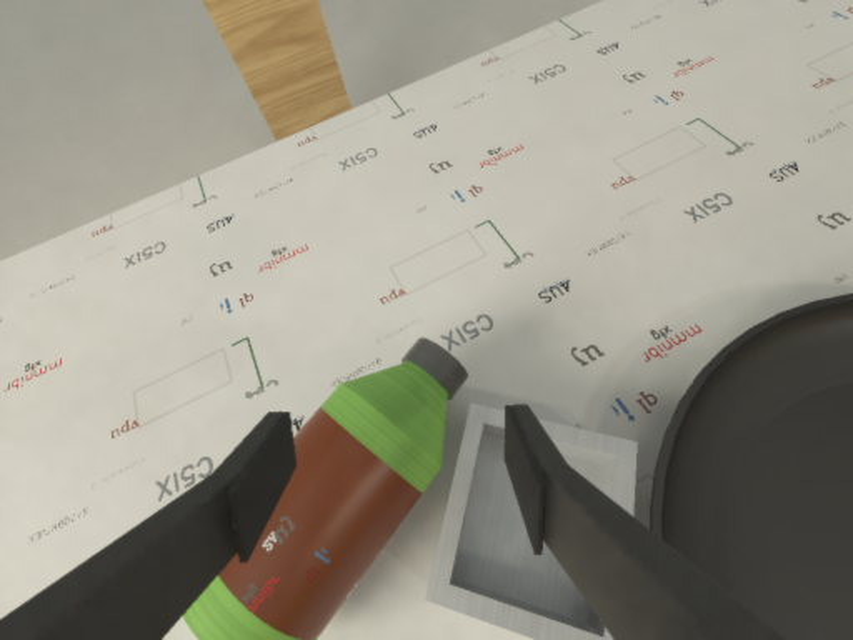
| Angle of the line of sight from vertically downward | 29 degrees |
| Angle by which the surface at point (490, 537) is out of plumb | 90 degrees |
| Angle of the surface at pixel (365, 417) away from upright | 89 degrees |
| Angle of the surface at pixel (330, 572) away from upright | 38 degrees |
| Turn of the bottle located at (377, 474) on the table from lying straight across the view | 52 degrees |
